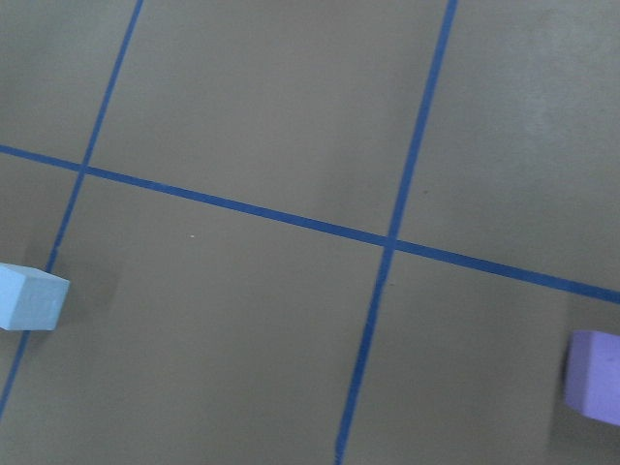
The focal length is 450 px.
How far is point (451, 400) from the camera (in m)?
0.391
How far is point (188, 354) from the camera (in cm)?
47.0
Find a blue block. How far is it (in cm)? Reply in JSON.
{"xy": [33, 294], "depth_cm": 48.9}
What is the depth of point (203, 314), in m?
0.474
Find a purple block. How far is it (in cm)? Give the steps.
Location: (593, 370)
Endpoints: (592, 331), (592, 418)
Span in pixels = 418 - 331 = 87 px
True span ≈ 5.9 cm
Distance from the camera = focal length · true span / span in pixels = 450 · 5.9 / 87 = 30.5 cm
